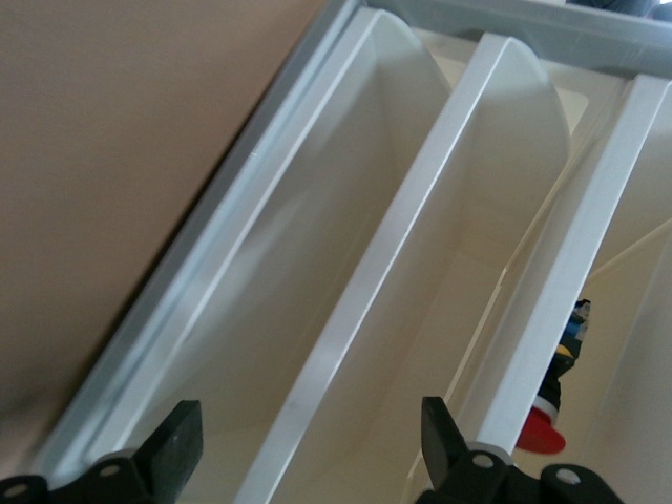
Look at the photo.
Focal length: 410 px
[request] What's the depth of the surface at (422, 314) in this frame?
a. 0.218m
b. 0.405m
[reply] b. 0.405m
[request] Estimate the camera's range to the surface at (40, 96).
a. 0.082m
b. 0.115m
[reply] b. 0.115m
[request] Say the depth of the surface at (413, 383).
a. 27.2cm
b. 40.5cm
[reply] b. 40.5cm
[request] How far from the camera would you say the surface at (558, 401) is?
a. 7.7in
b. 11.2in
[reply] a. 7.7in
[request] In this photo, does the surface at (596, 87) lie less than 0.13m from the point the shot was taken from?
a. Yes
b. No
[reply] b. No
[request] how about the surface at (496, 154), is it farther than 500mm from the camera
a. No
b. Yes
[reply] a. No
